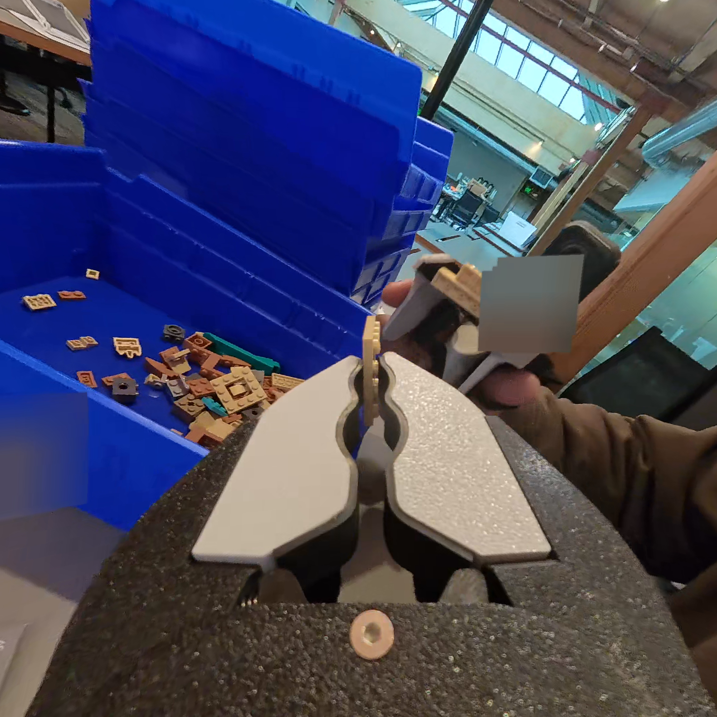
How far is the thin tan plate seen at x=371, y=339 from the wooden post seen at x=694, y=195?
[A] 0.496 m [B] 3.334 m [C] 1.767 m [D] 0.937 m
C
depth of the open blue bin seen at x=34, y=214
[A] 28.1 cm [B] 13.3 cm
A
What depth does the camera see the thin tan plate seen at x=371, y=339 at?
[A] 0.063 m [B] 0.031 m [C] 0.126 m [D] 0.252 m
C
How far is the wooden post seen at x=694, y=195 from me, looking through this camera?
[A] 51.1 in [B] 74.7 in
A
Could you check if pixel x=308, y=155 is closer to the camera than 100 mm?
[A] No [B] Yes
A
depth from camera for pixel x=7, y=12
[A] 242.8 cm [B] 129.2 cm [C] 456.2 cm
B
